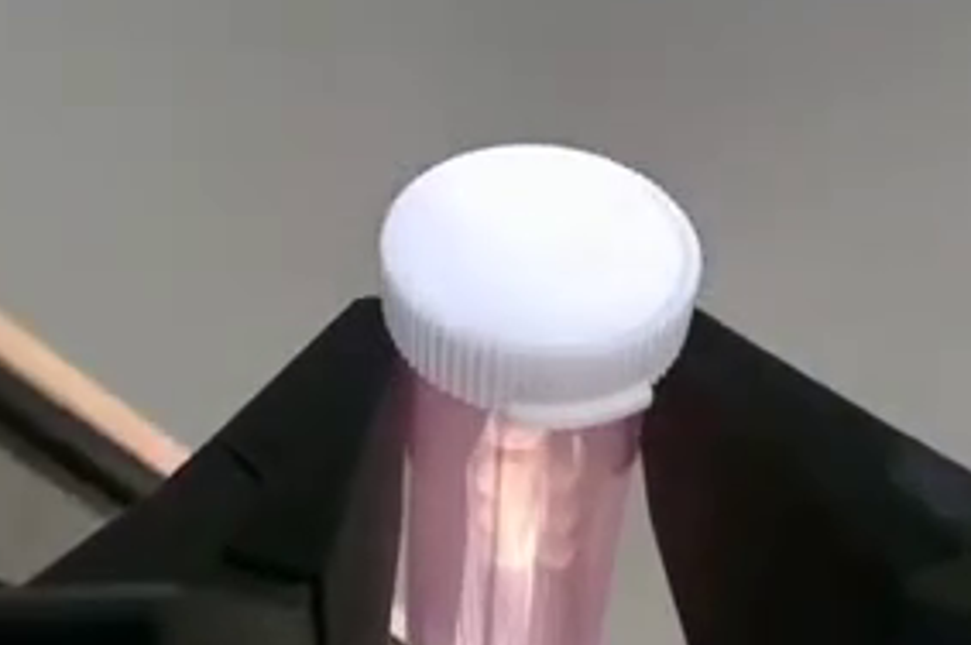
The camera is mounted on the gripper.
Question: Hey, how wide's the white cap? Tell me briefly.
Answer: Close to 2.6 cm.

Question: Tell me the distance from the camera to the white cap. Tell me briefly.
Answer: About 9.1 cm from the camera.

